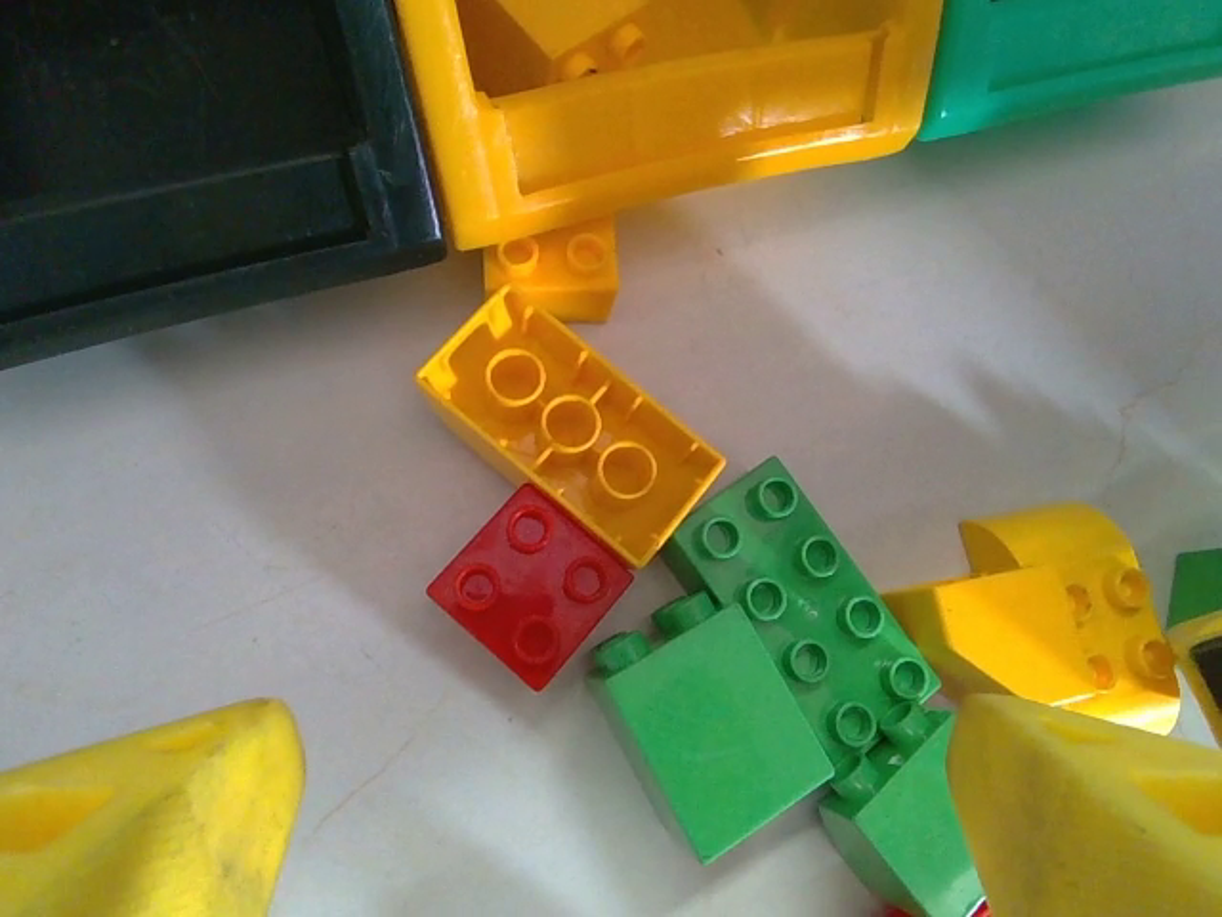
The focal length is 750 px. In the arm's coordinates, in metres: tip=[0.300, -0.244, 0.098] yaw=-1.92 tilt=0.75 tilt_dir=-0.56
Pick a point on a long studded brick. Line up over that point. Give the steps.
Long studded brick: pixel (821, 612)
Spot straight below the gripper: (556, 710)
Error right in the picture ≈ 0.056 m
Error up in the picture ≈ 0.021 m
Picture right, in the arm's axes = (cos(yaw), sin(yaw)) = (cos(-1.92), sin(-1.92)) = (-0.342, -0.940)
Picture up, in the arm's axes = (-sin(yaw), cos(yaw)) = (0.940, -0.342)
Move = error right × picture right + error up × picture up = 0.056 × (-0.342, -0.940) + 0.021 × (0.940, -0.342) = (0.001, -0.060) m
New position = tip + move = (0.300, -0.244) + (0.001, -0.060) = (0.301, -0.304) m
Distance to move = √(0.001² + (-0.060)²) = 0.060 m
Lined up already (within 0.02 m)? 0.060 ≥ 0.02, so no
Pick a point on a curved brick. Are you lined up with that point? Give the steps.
Curved brick: pixel (1041, 616)
Spot straight below the gripper: (556, 710)
Error right in the picture ≈ 0.102 m
Error up in the picture ≈ 0.018 m
Picture right, in the arm's axes = (cos(yaw), sin(yaw)) = (cos(-1.92), sin(-1.92)) = (-0.342, -0.940)
Picture up, in the arm's axes = (-sin(yaw), cos(yaw)) = (0.940, -0.342)
Move = error right × picture right + error up × picture up = 0.102 × (-0.342, -0.940) + 0.018 × (0.940, -0.342) = (-0.018, -0.102) m
New position = tip + move = (0.300, -0.244) + (-0.018, -0.102) = (0.282, -0.346) m
Distance to move = √((-0.018)² + (-0.102)²) = 0.104 m
Lined up (within 0.02 m)? 0.104 ≥ 0.02, so no
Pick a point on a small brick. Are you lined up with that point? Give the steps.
Small brick: pixel (558, 264)
Spot straight below the gripper: (556, 710)
Error right in the picture ≈ -0.003 m
Error up in the picture ≈ 0.099 m
Picture right, in the arm's axes = (cos(yaw), sin(yaw)) = (cos(-1.92), sin(-1.92)) = (-0.342, -0.940)
Picture up, in the arm's axes = (-sin(yaw), cos(yaw)) = (0.940, -0.342)
Move = error right × picture right + error up × picture up = -0.003 × (-0.342, -0.940) + 0.099 × (0.940, -0.342) = (0.094, -0.031) m
New position = tip + move = (0.300, -0.244) + (0.094, -0.031) = (0.394, -0.275) m
Distance to move = √(0.094² + (-0.031)²) = 0.099 m
Lined up (within 0.02 m)? 0.099 ≥ 0.02, so no
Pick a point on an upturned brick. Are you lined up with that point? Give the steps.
Upturned brick: pixel (575, 426)
Spot straight below the gripper: (556, 710)
Error right in the picture ≈ 0.002 m
Error up in the picture ≈ 0.060 m
Picture right, in the arm's axes = (cos(yaw), sin(yaw)) = (cos(-1.92), sin(-1.92)) = (-0.342, -0.940)
Picture up, in the arm's axes = (-sin(yaw), cos(yaw)) = (0.940, -0.342)
Move = error right × picture right + error up × picture up = 0.002 × (-0.342, -0.940) + 0.060 × (0.940, -0.342) = (0.056, -0.022) m
New position = tip + move = (0.300, -0.244) + (0.056, -0.022) = (0.356, -0.266) m
Distance to move = √(0.056² + (-0.022)²) = 0.060 m
Lined up (within 0.02 m)? 0.060 ≥ 0.02, so no
